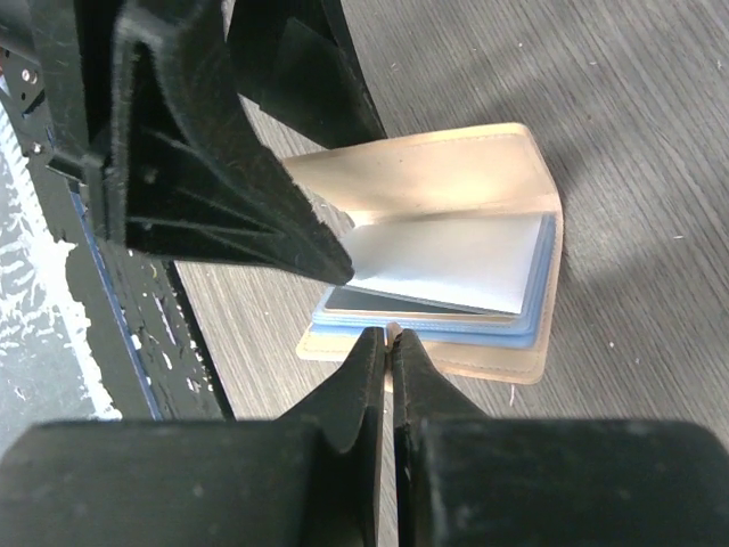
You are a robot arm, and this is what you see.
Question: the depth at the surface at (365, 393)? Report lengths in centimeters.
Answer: I'd estimate 9.3 centimeters.

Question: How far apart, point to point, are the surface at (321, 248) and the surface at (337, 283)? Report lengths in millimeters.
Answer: About 25 millimeters apart.

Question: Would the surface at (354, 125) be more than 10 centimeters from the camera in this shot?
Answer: yes

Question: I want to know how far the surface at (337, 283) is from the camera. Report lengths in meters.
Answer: Roughly 0.189 meters from the viewpoint.

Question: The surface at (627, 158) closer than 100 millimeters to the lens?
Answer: no

